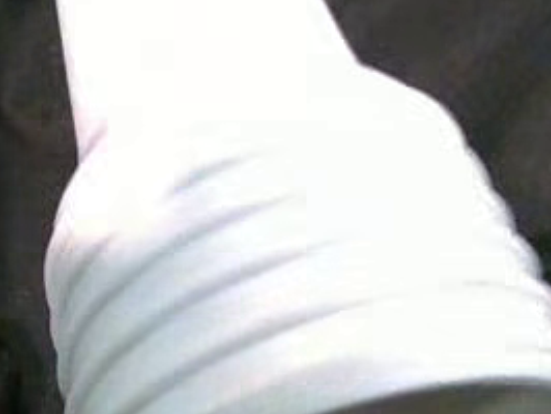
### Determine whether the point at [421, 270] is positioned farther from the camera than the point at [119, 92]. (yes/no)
no

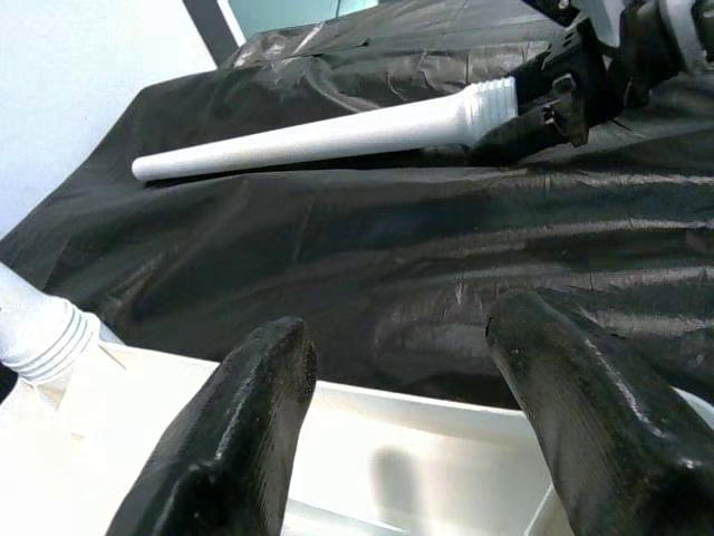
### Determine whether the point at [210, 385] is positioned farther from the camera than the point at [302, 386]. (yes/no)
no

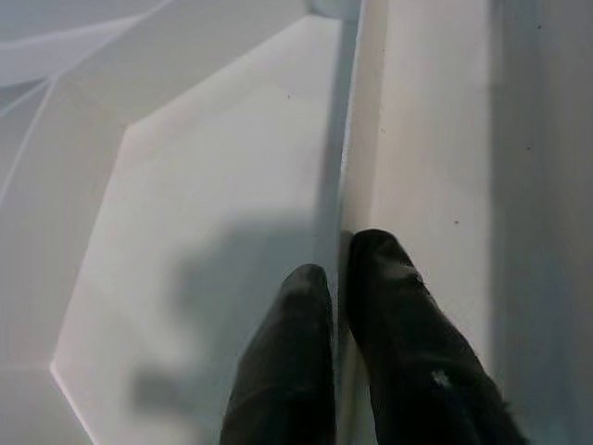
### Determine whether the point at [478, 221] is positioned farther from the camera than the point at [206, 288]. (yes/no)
no

